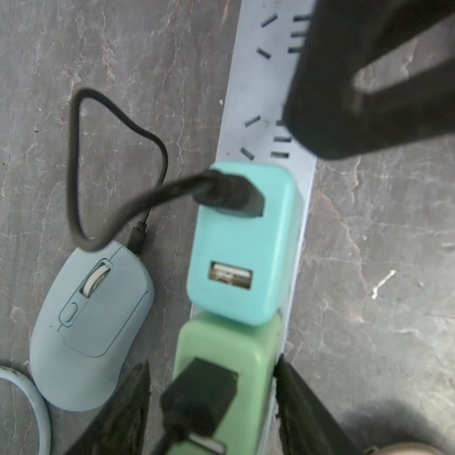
Question: So, are my fingers currently right of the pale blue wireless mouse @ (90,330)? Answer yes or no.
Answer: Yes

Question: quick depth q: does the teal charger @ (243,244) need to go farther from the cam or closer to the cam to get to the pale blue wireless mouse @ (90,330)?
Answer: Farther

Question: Toward the pale blue wireless mouse @ (90,330): must the teal charger @ (243,244) shift left or right in the frame?
Answer: Left

Question: To reach the teal charger @ (243,244), which vertical direction in the picture must the pale blue wireless mouse @ (90,330) travel?
Answer: Up

